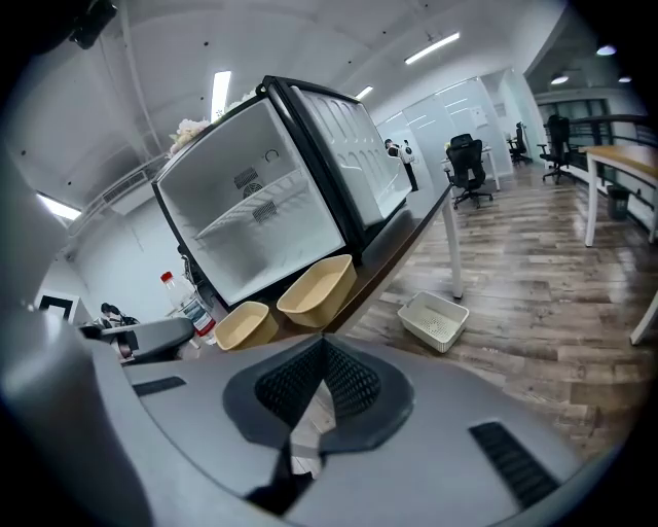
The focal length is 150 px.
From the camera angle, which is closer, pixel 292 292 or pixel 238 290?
pixel 292 292

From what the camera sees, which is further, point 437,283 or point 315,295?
point 437,283

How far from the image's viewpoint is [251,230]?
0.56 m

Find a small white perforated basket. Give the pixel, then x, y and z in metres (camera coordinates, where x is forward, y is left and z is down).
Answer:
[434, 317], at (0.889, -0.729, 0.389)

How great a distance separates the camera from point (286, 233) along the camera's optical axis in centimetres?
57.5

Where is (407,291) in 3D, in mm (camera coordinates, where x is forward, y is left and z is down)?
(1236, -702, 276)

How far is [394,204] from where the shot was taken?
0.39 meters

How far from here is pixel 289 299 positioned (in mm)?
310

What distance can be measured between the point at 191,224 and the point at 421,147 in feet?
15.56

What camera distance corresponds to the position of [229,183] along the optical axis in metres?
0.49

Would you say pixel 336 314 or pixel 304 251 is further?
pixel 304 251

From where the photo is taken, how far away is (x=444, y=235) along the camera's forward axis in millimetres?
1663

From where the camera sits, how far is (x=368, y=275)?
0.31 metres

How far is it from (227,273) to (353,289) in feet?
1.34

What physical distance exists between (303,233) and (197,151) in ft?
1.40

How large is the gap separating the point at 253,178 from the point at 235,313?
45.8 cm

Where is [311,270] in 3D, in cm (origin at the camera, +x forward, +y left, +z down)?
(37.2, 3.7, 2.5)

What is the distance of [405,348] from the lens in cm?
82.9
